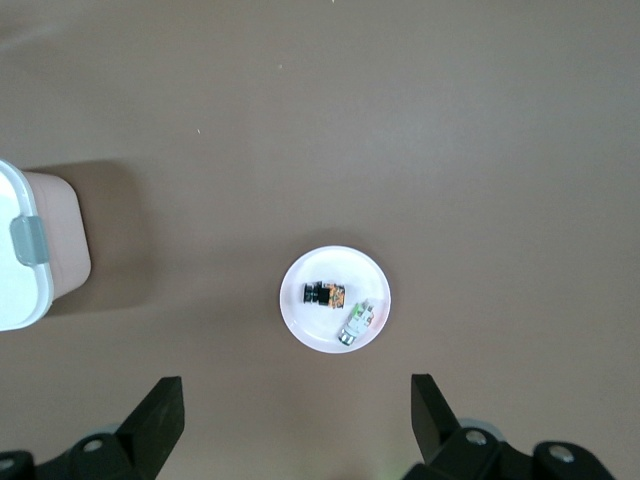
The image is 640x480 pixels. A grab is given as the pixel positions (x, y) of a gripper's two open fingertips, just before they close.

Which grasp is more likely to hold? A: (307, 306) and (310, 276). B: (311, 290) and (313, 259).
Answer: A

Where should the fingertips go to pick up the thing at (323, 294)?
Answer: [[321, 306], [326, 276]]

